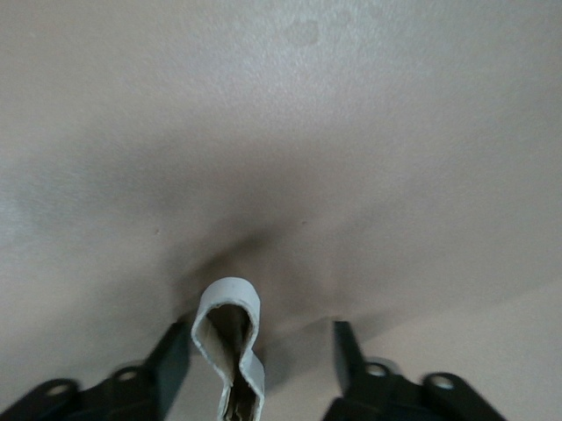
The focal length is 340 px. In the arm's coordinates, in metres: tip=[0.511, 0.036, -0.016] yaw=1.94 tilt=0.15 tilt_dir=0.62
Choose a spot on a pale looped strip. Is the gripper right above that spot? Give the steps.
Pale looped strip: pixel (231, 342)
Going straight down, the gripper lands at: (260, 335)
Error right in the picture ≈ -0.013 m
Error up in the picture ≈ 0.004 m
Picture right, in the arm's axes = (cos(yaw), sin(yaw)) = (cos(1.94), sin(1.94)) = (-0.361, 0.933)
Picture up, in the arm's axes = (-sin(yaw), cos(yaw)) = (-0.933, -0.361)
Move = error right × picture right + error up × picture up = -0.013 × (-0.361, 0.933) + 0.004 × (-0.933, -0.361) = (0.001, -0.014) m
Goal = tip + move = (0.511, 0.036) + (0.001, -0.014) = (0.512, 0.022) m
Length of the move = √(0.001² + (-0.014)²) = 0.014 m
Lined up (within 0.02 m)? 0.014 < 0.02, so yes
